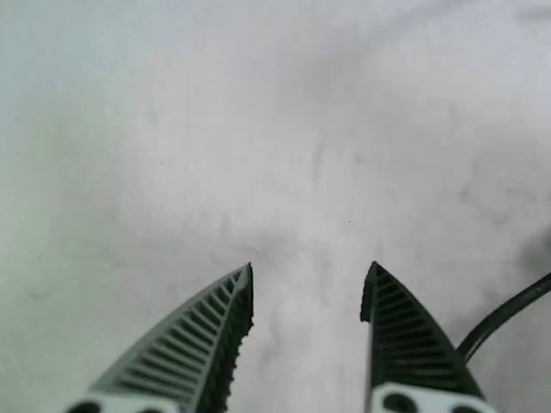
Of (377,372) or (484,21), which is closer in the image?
(377,372)

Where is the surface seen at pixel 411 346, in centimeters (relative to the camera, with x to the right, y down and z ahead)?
(3.4, 3.4, 9.2)

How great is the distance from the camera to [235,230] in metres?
0.165

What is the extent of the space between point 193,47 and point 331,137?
0.075 metres

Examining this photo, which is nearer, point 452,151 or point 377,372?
point 377,372

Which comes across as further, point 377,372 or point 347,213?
point 347,213

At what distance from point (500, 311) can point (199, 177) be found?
0.131m

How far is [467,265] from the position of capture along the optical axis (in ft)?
0.505

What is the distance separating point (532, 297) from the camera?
0.148 m

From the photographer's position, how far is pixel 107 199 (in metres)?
0.174

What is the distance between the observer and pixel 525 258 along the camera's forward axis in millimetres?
152

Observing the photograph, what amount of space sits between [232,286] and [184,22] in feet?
0.422

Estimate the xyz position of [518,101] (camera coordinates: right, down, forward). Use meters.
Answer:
(0.103, -0.041, 0.160)

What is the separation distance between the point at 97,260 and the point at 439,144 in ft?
0.499

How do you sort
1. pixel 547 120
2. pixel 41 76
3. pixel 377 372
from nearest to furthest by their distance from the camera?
pixel 377 372 < pixel 547 120 < pixel 41 76

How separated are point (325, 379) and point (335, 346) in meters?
0.013

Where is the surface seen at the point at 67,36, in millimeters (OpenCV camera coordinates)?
(-95, -79, 188)

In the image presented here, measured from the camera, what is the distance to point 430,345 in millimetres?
92

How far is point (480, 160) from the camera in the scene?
0.159 m

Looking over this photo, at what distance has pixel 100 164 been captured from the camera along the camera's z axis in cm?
17.6

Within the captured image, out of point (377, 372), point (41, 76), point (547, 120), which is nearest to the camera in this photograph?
point (377, 372)

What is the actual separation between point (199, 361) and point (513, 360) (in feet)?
0.415

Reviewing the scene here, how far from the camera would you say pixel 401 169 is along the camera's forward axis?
161 millimetres
